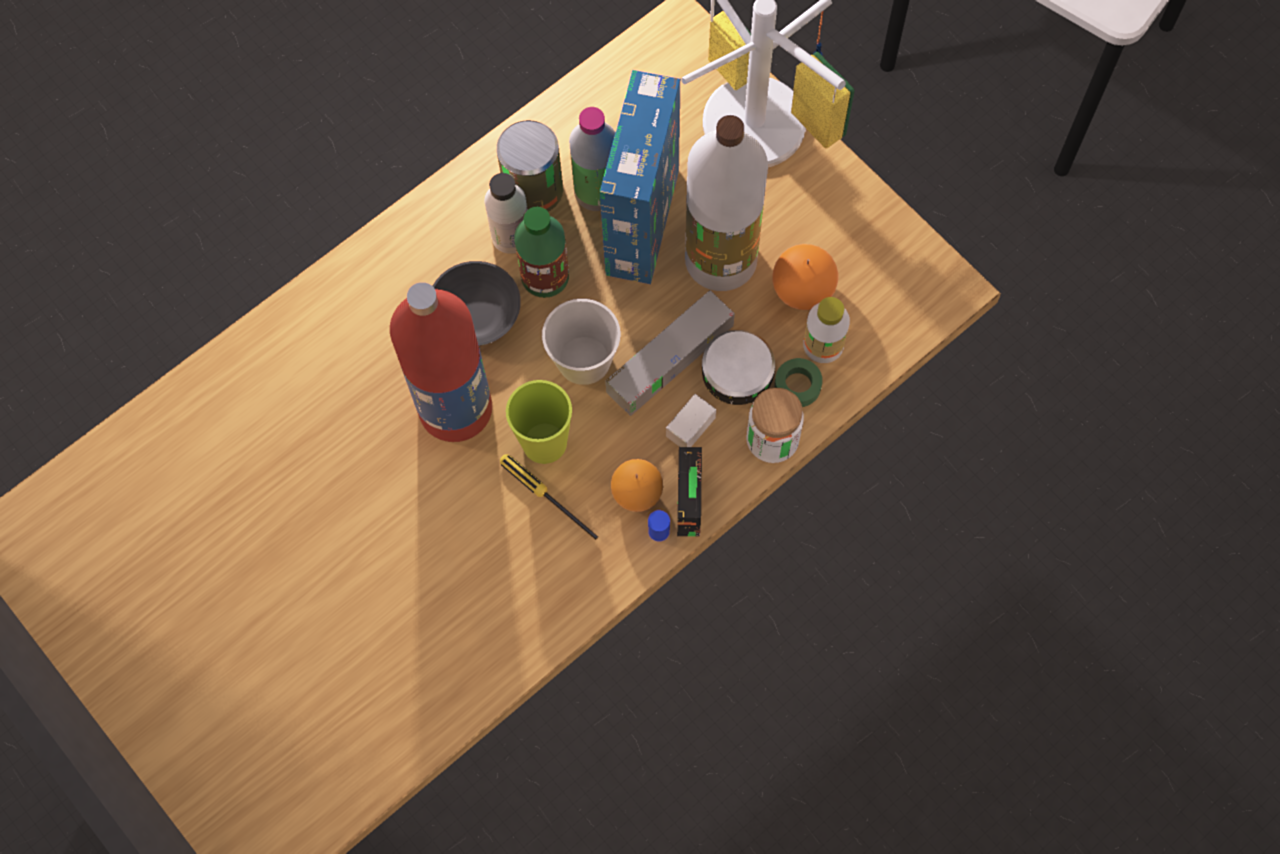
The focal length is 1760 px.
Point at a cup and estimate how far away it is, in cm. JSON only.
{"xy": [540, 419], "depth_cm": 205.2}
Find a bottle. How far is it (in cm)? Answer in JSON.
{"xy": [504, 211], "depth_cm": 205.3}
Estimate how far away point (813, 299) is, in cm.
206.5
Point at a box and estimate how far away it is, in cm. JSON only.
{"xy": [641, 176], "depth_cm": 194.2}
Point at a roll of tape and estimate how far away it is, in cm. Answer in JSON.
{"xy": [801, 369], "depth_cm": 207.3}
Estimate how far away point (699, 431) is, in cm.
203.9
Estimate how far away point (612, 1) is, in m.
3.362
